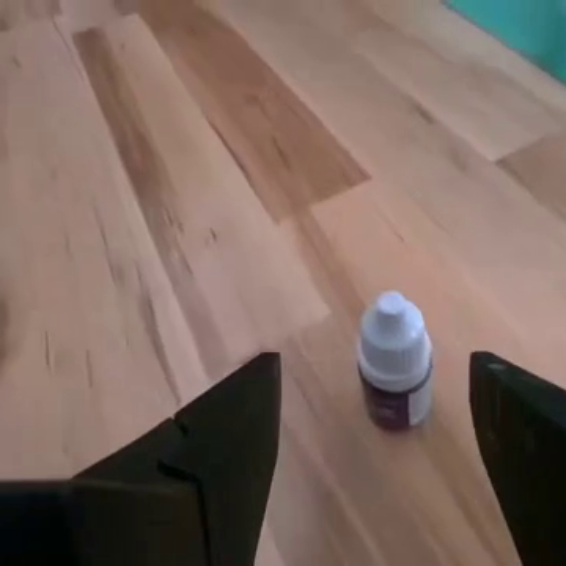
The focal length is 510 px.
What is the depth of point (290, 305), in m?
0.171
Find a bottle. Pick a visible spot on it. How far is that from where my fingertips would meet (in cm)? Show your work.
Where the fingertips would meet: pixel (381, 373), depth ≈ 10.9 cm
Bottle: pixel (395, 345), depth ≈ 11.2 cm
Forward = object depth - fingertip depth = 11.2 - 10.9 = 0.3 cm
Right of the fingertips ≈ 0.3 cm
Down from the fingertips ≈ -0.6 cm
Total distance = √(forward² + right² + down²) = √(0.3² + 0.3² + (-0.6)²) = 0.7 cm
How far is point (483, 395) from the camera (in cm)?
9.6
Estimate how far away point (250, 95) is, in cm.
25.4
